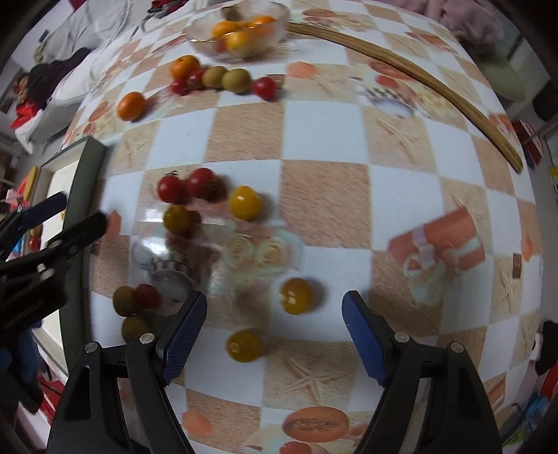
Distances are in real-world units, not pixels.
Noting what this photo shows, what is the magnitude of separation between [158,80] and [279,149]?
0.739 ft

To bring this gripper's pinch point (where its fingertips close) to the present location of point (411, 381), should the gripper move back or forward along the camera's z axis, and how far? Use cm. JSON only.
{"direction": "back", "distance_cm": 8.2}

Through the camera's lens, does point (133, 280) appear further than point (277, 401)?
Yes

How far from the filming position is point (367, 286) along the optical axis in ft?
0.435

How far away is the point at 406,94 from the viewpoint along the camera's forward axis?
0.149m

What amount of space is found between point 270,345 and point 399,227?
0.124 meters

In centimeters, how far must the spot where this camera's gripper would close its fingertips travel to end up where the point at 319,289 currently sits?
3.1

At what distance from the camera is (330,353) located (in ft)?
0.424

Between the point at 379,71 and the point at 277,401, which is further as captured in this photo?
the point at 379,71

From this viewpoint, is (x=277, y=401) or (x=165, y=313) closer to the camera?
(x=277, y=401)

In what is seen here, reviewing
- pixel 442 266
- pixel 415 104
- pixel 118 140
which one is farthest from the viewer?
pixel 118 140

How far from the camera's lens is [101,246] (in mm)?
172

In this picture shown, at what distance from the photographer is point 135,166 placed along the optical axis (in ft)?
0.586

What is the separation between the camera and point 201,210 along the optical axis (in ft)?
0.519

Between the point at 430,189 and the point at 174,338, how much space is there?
0.193 meters

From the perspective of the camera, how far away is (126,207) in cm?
17.2

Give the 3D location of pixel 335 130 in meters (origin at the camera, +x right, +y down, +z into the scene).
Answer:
(0.050, -0.087, 0.153)

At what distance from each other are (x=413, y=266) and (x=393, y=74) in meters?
0.202

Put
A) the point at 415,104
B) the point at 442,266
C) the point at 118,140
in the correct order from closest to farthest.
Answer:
the point at 442,266 < the point at 415,104 < the point at 118,140

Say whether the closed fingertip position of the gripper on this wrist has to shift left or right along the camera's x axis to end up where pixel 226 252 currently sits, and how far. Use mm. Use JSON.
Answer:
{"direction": "left", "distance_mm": 35}

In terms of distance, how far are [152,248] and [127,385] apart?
0.507 ft

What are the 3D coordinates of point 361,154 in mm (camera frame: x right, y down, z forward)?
(68, -65, 147)

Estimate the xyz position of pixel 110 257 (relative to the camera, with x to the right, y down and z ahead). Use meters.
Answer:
(-0.163, 0.019, 0.167)

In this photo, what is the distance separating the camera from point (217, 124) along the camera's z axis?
0.170 meters

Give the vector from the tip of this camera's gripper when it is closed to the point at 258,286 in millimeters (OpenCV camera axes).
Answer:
(-12, -4, 14)

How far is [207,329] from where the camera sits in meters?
0.144

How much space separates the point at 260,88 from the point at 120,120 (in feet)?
0.663
